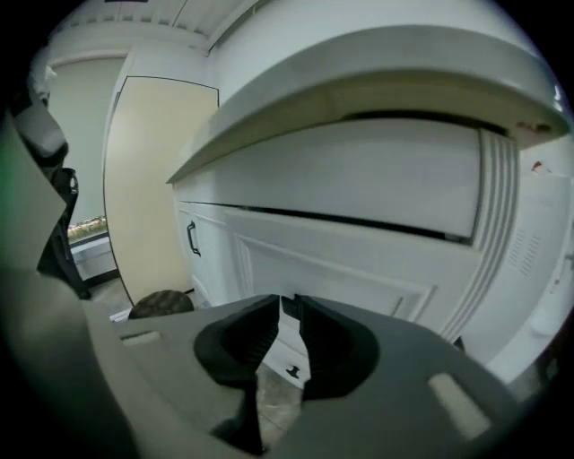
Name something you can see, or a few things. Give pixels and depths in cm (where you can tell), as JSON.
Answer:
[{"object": "small black knob", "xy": [292, 370]}, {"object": "door handle", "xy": [192, 237], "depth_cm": 42.4}]

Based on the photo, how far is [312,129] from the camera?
0.369ft

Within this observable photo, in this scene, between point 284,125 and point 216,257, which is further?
point 216,257

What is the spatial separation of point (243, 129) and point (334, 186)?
11.5 centimetres

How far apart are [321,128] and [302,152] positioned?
0.030 meters

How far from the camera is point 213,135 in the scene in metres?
0.145

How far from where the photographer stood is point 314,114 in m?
0.092

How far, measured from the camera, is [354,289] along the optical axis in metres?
0.111

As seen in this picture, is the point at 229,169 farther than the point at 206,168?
No

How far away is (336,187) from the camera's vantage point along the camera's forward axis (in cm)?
11.6

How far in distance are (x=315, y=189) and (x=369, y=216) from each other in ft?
0.185

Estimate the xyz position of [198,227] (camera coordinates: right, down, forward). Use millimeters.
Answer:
(-273, -6, 367)

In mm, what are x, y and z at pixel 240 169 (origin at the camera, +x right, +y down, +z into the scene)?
(-72, -90, 188)

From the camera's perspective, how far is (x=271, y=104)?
8.5 centimetres

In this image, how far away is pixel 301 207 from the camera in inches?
5.64

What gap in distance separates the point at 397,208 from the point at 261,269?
17.6 centimetres

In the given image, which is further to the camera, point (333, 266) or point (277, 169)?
point (277, 169)

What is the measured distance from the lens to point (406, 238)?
0.270 ft
